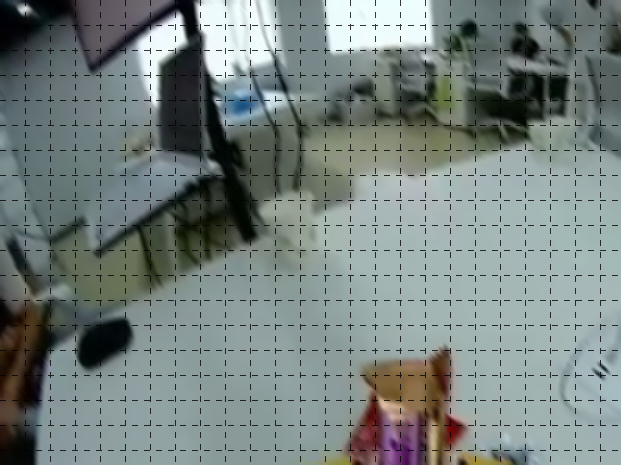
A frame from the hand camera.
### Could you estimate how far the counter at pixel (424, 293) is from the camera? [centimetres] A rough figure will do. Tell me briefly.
About 40 cm.

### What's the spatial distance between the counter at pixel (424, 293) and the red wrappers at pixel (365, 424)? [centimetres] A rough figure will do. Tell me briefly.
18 cm

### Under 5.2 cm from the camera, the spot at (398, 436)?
No.

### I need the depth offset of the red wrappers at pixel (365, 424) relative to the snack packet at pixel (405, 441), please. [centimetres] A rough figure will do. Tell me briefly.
15 cm more distance.

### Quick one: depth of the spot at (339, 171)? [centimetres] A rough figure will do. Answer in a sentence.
Its depth is about 309 cm.

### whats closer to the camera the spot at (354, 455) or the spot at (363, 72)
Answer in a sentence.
The spot at (354, 455) is nearer.

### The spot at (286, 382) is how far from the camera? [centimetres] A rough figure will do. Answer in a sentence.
The camera is 34 cm from the spot at (286, 382).

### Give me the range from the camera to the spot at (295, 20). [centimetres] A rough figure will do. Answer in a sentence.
The depth is 419 cm.

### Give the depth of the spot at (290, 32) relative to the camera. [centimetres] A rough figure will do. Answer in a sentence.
It's about 423 cm away.

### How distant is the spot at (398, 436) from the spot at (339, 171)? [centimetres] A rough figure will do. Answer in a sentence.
That's roughly 305 cm.

